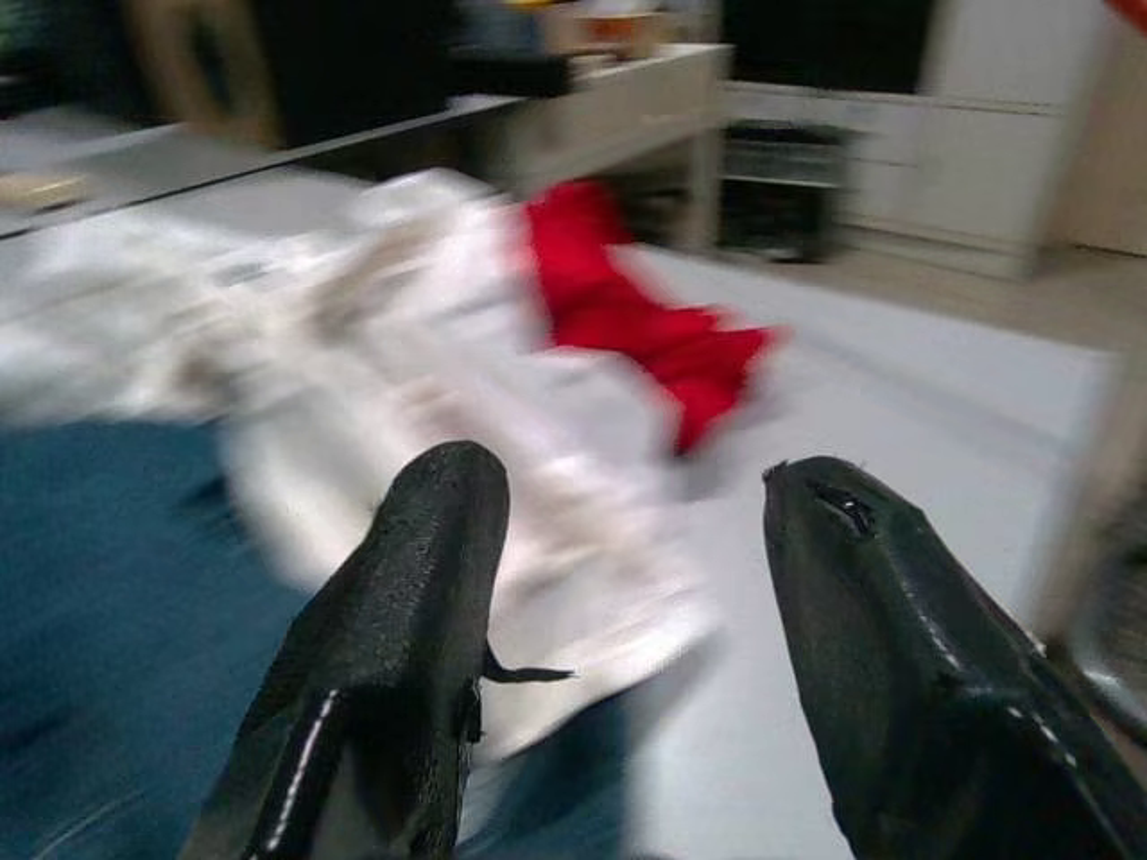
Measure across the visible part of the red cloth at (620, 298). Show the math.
Real span ≈ 12.6 cm
Endpoints: (521, 210), (736, 402)
Apparent span = √((736 − 521)² + (402 − 210)²) = 288 px
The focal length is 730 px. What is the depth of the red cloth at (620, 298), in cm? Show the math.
Depth = focal length × real span ÷ apparent span = 730 × 12.6 ÷ 288 = 31.9 cm
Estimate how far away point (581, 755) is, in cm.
19.2
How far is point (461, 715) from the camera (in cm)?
7.4
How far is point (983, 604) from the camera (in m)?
0.07
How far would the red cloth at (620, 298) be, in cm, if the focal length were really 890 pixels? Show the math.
Depth = focal length × real span ÷ apparent span = 890 × 12.6 ÷ 288 = 38.9 cm
